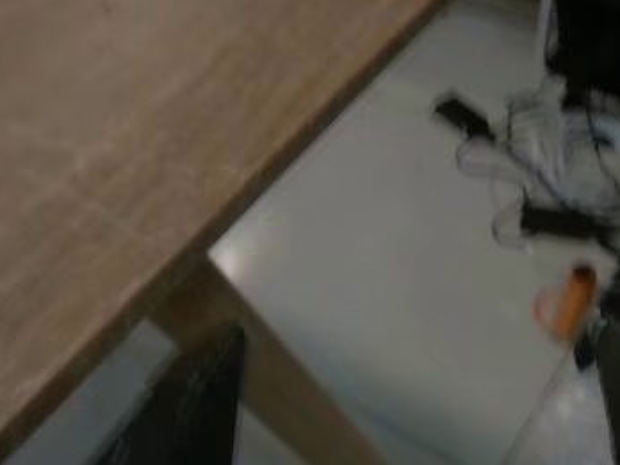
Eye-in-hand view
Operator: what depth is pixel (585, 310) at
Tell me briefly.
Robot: The photo places pixel (585, 310) at a depth of 98.0 cm.
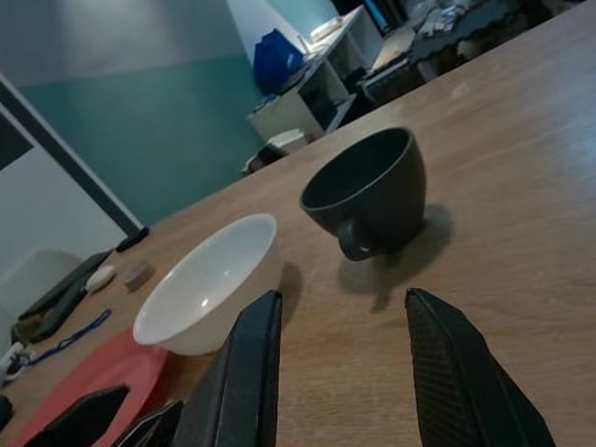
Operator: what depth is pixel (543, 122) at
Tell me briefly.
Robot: The photo places pixel (543, 122) at a depth of 35.8 cm.
